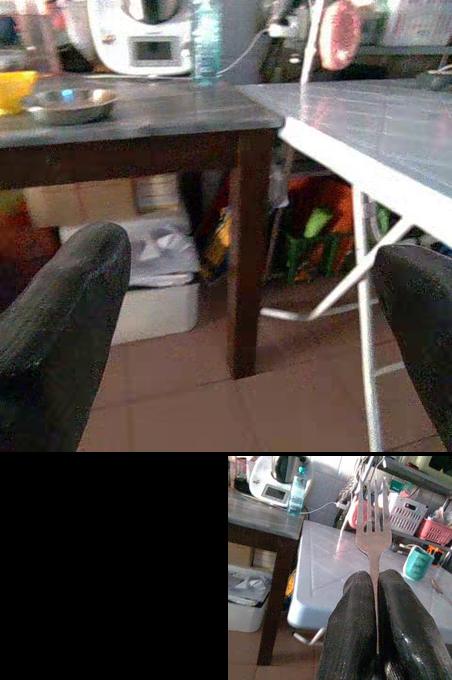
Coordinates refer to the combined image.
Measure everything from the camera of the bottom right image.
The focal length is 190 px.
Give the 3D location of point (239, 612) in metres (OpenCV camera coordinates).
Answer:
(-0.533, 0.235, 1.055)

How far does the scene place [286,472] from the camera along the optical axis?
100.9 cm

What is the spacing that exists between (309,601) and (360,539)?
241 millimetres

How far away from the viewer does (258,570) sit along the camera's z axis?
1.20 meters

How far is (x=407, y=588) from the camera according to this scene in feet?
0.25

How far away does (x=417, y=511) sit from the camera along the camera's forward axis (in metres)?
1.03

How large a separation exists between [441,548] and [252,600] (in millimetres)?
1156

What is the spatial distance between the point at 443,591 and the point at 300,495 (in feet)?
2.50

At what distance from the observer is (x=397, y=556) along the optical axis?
2.787 ft

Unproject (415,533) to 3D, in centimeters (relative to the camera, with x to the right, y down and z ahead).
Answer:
(47.3, -21.6, 115.1)

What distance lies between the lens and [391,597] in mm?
70

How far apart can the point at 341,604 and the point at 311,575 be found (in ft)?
1.18

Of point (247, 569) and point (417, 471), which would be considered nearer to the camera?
point (417, 471)

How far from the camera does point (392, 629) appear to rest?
2.36 inches

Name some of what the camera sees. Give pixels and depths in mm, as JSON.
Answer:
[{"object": "fork", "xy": [369, 526], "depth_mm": 126}]

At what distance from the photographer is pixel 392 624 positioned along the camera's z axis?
0.202 ft

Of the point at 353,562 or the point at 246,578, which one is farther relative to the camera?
the point at 246,578

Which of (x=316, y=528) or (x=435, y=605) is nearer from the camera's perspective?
(x=435, y=605)
